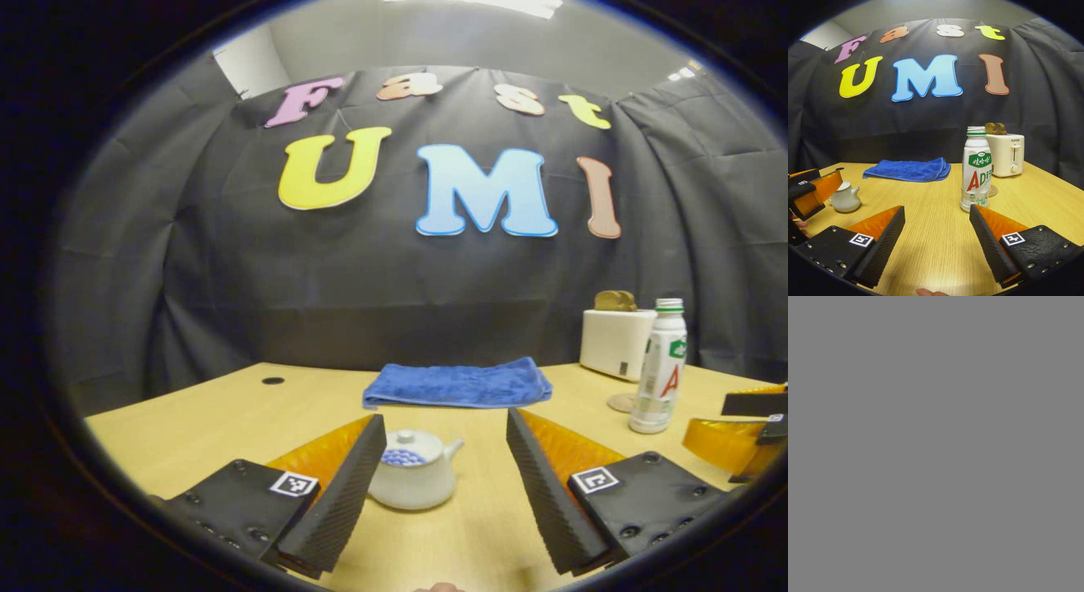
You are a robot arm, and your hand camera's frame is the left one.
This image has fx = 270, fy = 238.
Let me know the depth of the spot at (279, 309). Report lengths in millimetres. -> Close to 697 millimetres.
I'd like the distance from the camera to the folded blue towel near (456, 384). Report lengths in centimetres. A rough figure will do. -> The camera is 45 centimetres from the folded blue towel near (456, 384).
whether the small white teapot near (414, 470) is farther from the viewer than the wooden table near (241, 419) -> no
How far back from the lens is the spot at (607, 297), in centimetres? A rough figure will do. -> Roughly 47 centimetres from the viewpoint.
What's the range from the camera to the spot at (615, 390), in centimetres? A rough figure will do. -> Roughly 34 centimetres from the viewpoint.
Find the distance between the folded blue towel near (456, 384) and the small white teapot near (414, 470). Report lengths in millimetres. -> 313 millimetres
